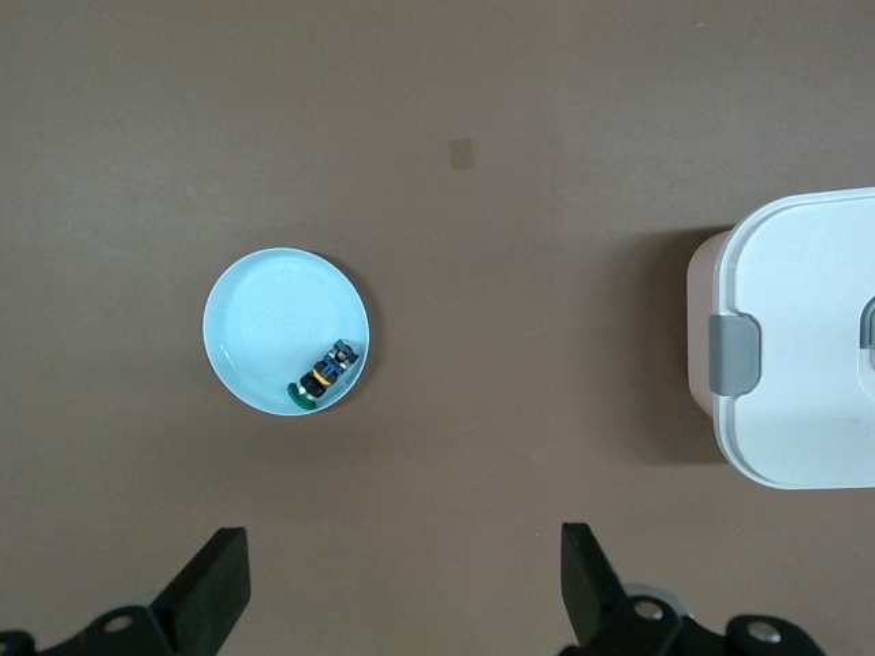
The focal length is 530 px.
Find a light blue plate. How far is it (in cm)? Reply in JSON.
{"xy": [280, 304], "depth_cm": 58.8}
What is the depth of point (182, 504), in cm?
63.7
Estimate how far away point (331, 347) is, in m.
0.591
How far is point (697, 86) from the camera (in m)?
0.528
